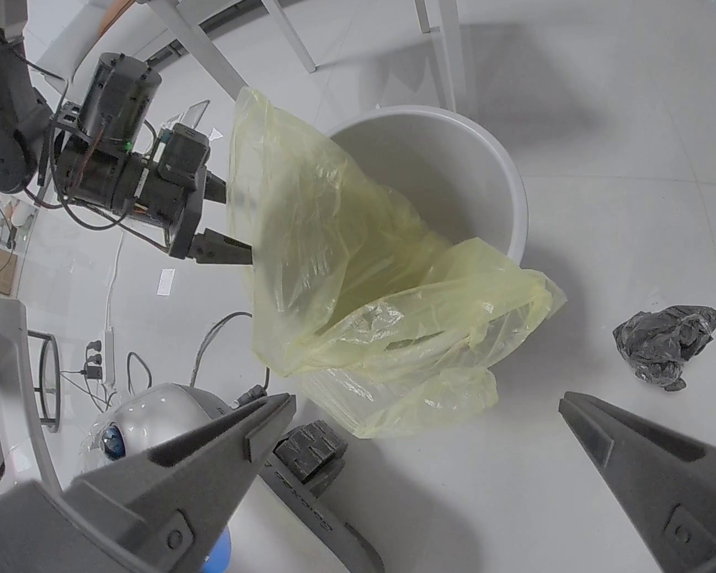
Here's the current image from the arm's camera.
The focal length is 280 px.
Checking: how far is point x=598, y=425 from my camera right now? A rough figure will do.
57mm
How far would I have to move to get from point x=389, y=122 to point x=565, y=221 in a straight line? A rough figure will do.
324mm
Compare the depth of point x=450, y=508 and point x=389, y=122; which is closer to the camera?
point x=389, y=122
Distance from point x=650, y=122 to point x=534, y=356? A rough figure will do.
521mm
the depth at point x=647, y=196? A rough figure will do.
304mm
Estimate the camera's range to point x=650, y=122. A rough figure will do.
308mm
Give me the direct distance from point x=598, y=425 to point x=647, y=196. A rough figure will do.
514mm
